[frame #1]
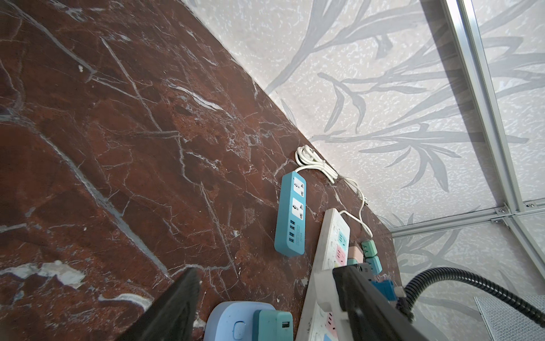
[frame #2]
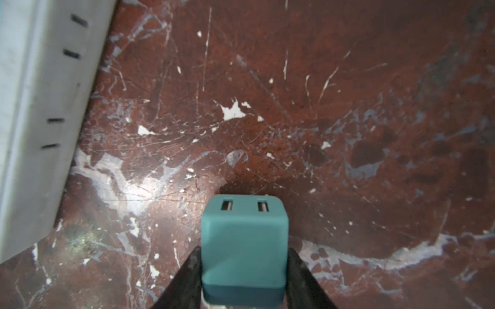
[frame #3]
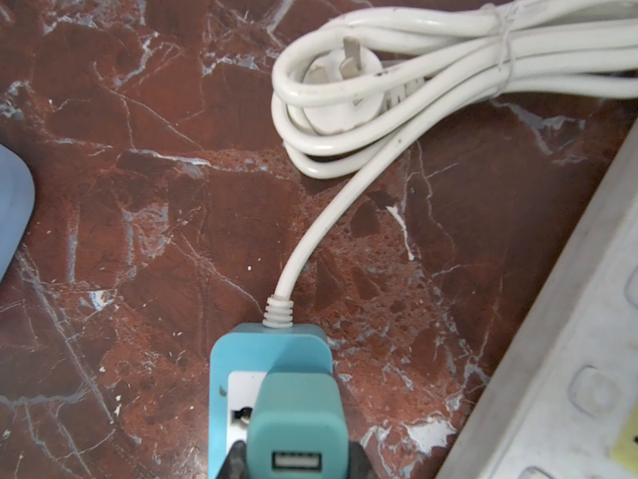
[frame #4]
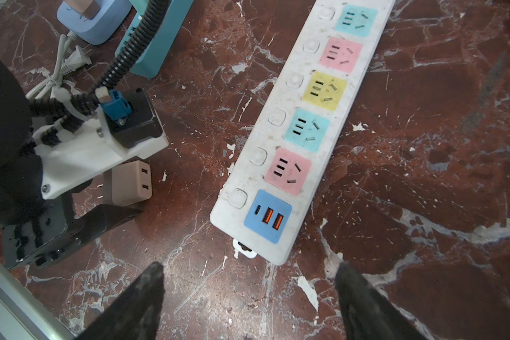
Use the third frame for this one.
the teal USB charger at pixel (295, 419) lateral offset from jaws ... 2 mm to the right.
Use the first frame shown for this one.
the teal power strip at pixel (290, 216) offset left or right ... 38 mm to the right.
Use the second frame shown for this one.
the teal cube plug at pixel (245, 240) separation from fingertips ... 22 mm.
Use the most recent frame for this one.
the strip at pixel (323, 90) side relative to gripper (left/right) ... Right.
